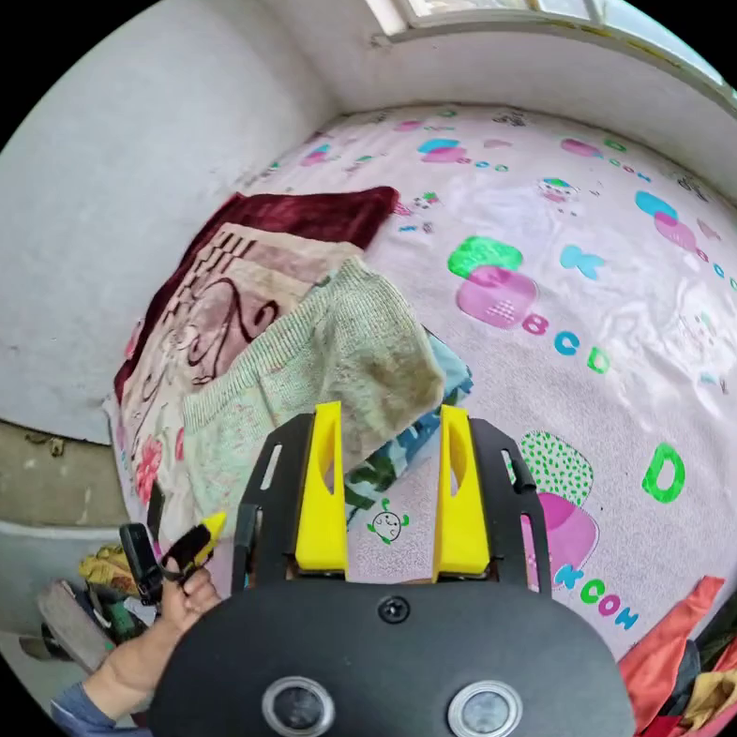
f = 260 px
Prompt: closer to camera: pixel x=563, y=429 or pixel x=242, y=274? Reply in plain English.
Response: Pixel x=563, y=429, I think.

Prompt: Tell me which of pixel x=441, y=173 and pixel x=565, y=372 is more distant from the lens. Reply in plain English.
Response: I'd go with pixel x=441, y=173.

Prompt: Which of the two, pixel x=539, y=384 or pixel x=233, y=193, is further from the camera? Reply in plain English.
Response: Pixel x=233, y=193, by depth.

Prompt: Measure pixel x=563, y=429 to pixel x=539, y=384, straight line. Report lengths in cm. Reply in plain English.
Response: My estimate is 7.8 centimeters.

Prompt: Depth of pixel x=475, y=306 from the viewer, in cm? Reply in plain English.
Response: The camera is 44.7 centimeters from pixel x=475, y=306.

